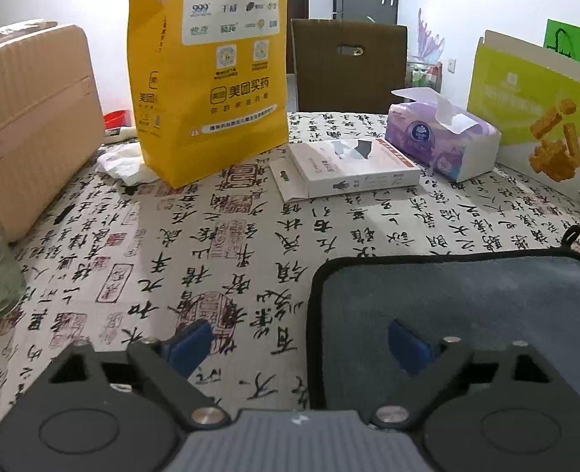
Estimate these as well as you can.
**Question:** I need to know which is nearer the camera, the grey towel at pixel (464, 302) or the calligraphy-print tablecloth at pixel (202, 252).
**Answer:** The grey towel

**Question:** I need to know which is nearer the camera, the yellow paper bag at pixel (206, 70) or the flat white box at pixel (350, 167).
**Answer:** The yellow paper bag

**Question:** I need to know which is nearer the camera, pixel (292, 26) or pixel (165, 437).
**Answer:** Pixel (165, 437)

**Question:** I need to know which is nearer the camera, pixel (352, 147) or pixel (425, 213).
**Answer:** Pixel (425, 213)

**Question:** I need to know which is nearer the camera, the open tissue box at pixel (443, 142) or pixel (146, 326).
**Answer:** Pixel (146, 326)

